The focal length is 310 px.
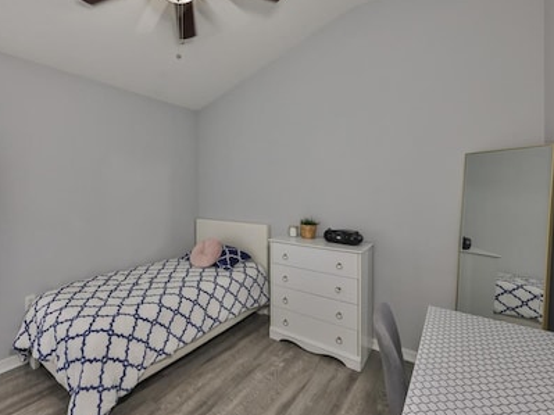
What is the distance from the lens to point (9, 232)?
1920 mm

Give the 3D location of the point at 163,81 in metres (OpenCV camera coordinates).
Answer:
(-1.15, -1.27, 2.76)

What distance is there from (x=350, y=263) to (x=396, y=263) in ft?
1.49

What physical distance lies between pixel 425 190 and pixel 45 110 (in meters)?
3.05

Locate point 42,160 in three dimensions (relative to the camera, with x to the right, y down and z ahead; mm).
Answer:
(-1889, -373, 2076)

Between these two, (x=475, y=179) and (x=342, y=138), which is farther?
(x=342, y=138)

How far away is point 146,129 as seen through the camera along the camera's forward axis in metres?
2.95

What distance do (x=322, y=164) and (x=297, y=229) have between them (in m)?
0.65

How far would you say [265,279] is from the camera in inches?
126

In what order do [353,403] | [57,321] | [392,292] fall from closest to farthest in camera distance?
[57,321] < [353,403] < [392,292]

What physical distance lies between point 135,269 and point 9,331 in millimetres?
1049

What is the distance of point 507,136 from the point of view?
2342 millimetres

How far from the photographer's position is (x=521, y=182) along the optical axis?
7.23ft

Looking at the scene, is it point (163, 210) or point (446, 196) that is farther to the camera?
point (163, 210)

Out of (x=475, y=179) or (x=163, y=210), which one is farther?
(x=163, y=210)

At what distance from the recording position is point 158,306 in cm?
205

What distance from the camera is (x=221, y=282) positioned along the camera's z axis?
2.63m

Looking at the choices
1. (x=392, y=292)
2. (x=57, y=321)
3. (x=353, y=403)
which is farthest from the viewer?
(x=392, y=292)

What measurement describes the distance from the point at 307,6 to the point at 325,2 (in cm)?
15

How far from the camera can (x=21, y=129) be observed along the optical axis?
1.92 metres

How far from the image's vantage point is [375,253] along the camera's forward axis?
2.83m

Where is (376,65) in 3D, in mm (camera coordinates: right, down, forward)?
(782, -1196, 2664)

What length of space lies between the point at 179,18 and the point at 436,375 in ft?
6.82
